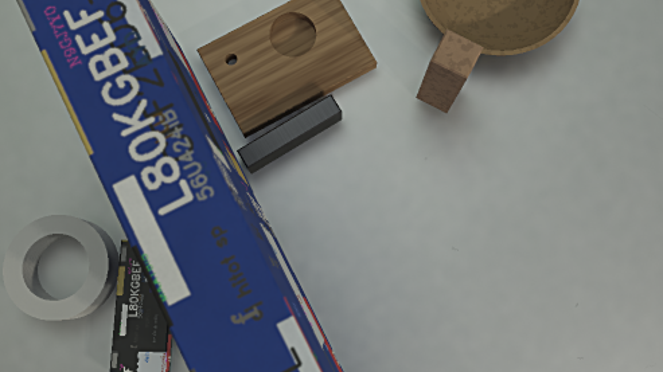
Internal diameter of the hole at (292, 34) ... 1.0 inches
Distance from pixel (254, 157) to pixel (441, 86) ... 3.8 inches
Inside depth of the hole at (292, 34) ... 0.3 inches
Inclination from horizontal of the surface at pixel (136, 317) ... 0 degrees
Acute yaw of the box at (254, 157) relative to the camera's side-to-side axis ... 32 degrees
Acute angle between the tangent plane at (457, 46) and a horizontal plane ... 0 degrees
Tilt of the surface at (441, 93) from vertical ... 0 degrees
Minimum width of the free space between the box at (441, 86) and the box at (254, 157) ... 1.6 inches
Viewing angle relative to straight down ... 8 degrees
